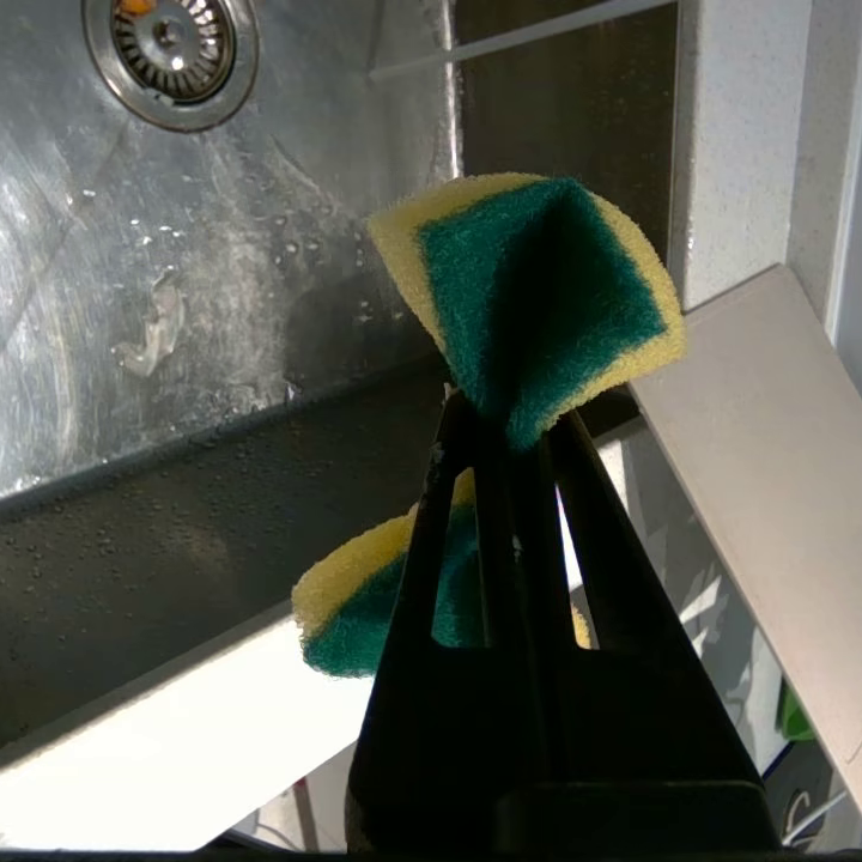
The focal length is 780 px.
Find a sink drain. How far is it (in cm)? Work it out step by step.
Pixel: (175, 46)
Edges: (97, 65), (255, 65)
Size in pixels = 255 - 97 = 158 px
Actual size ~ 10.4 cm
Distance from the camera = focal length * actual size / size in pixels = 780 * 10.4 / 158 = 51.3 cm
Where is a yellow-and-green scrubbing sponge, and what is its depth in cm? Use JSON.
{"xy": [520, 261], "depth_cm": 12.2}
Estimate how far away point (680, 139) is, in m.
0.539
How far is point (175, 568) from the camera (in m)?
0.427
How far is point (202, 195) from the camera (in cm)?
52.5
